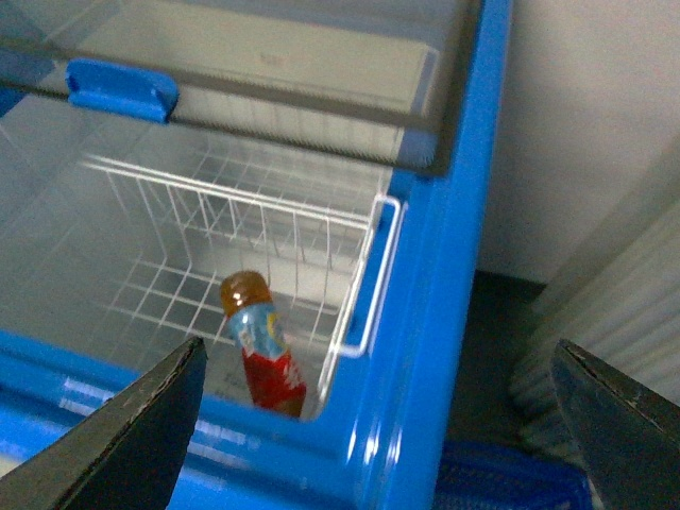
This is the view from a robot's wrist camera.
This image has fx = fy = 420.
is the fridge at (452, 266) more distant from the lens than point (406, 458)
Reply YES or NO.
YES
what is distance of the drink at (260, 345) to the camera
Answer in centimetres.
Roughly 46.7 centimeters.
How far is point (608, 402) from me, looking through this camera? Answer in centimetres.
8.2 centimeters.
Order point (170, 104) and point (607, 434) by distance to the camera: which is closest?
The nearer one is point (607, 434).
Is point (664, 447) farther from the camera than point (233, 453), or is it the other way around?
I think point (233, 453).
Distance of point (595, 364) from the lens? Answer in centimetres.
8.8 centimeters from the camera.
